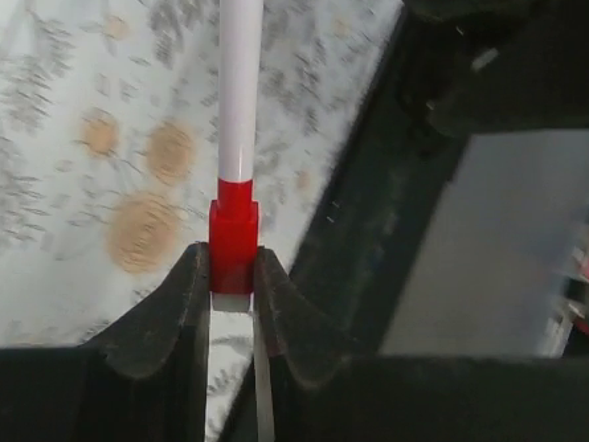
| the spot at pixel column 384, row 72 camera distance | 36 centimetres. |
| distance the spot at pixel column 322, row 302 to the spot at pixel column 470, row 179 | 20 centimetres. |
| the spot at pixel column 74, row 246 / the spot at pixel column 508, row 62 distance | 20 centimetres. |
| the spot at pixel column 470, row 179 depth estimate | 48 centimetres. |
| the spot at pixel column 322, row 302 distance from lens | 37 centimetres. |
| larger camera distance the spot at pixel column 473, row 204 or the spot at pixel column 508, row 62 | The spot at pixel column 473, row 204. |
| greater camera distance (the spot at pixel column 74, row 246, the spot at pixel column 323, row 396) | The spot at pixel column 74, row 246. |
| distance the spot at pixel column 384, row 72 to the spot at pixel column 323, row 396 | 34 centimetres. |
